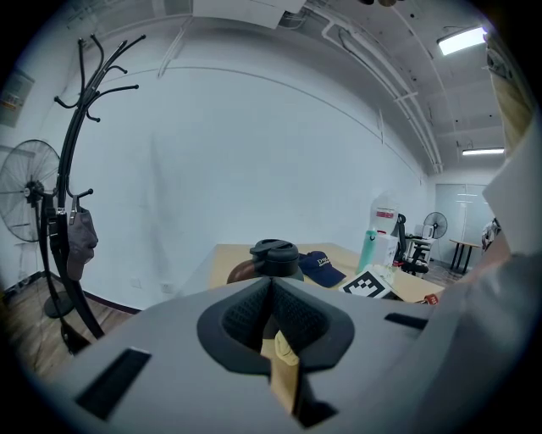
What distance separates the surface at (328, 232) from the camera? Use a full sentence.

The estimated depth of the surface at (328, 232) from the camera is 119.5 centimetres.

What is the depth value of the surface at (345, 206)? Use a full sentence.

The surface at (345, 206) is at a depth of 124.1 centimetres.

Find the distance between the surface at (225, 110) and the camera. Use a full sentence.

The surface at (225, 110) lies at roughly 79.4 centimetres from the camera.

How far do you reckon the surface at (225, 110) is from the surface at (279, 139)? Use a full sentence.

From the surface at (225, 110) to the surface at (279, 139) it is 48.6 centimetres.

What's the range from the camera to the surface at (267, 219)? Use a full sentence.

In camera coordinates, the surface at (267, 219) has a depth of 98.4 centimetres.

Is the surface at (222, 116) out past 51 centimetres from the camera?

yes

